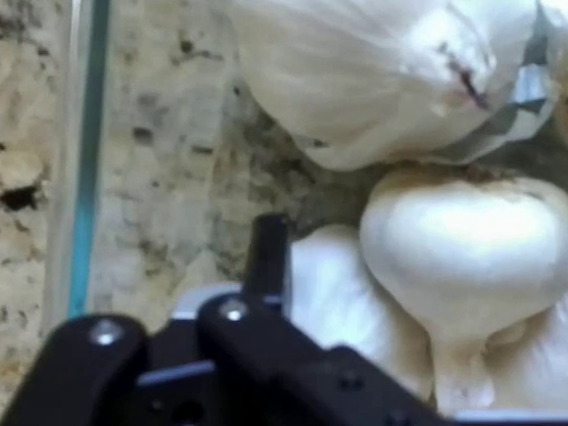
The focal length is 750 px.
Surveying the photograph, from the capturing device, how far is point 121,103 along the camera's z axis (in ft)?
0.625

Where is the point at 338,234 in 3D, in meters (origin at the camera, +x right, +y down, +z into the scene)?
(0.012, 0.005, 0.167)

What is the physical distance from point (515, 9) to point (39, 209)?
132mm

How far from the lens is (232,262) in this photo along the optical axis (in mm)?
204

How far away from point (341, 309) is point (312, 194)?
0.149 ft

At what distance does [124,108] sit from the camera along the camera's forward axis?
7.52 inches

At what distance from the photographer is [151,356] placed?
115 millimetres

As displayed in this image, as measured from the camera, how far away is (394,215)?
150mm

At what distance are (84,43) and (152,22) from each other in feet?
0.059

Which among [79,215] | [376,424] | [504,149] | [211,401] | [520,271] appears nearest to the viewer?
[376,424]

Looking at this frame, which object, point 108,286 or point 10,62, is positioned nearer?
point 10,62

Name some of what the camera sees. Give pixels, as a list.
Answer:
- glass bowl [92, 75]

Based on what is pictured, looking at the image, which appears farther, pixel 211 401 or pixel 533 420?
pixel 211 401

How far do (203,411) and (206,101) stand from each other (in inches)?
3.61

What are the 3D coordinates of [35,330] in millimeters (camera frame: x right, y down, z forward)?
(-70, 33, 218)

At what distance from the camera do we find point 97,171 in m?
0.198

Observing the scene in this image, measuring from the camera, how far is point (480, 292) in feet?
0.469

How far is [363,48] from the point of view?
0.135 metres
